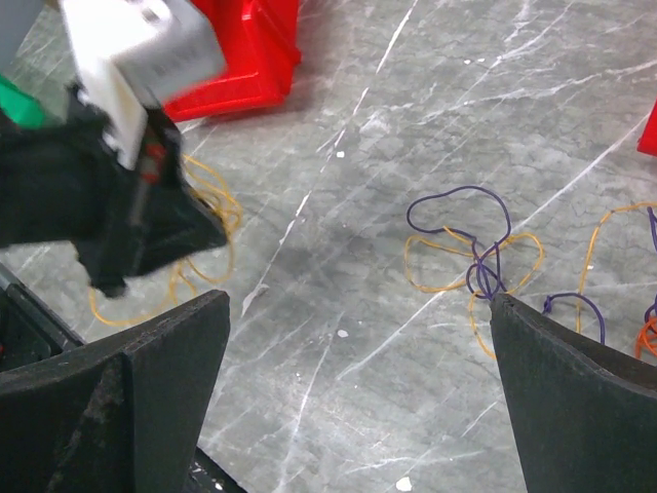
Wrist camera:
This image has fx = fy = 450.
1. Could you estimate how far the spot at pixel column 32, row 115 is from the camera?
52.9 centimeters
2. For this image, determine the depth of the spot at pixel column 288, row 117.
39.5 centimeters
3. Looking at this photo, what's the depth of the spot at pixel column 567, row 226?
27.5 centimeters
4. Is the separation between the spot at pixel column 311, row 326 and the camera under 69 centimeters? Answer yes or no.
Yes
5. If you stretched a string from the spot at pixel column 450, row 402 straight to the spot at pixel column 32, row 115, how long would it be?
53.7 centimeters
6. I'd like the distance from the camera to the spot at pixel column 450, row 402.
28.2 centimeters
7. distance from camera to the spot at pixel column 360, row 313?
32.3 centimeters
